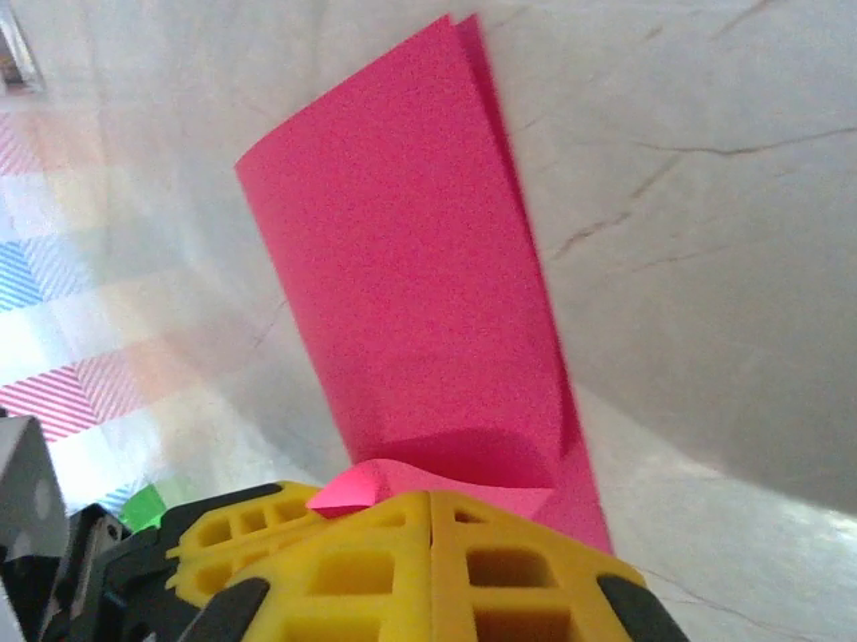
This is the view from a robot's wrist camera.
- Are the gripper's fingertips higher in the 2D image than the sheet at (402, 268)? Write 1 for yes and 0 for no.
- 0.
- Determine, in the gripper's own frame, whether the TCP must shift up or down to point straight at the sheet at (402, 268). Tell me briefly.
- Move the gripper up.
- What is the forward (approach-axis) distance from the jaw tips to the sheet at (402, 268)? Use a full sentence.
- The gripper's remaining advance to be level with the sheet at (402, 268) is 5.7 cm.
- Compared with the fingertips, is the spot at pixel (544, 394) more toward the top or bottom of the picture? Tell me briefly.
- The spot at pixel (544, 394) is closer to the top edge than the fingertips.
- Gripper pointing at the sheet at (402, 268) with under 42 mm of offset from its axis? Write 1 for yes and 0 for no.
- 1
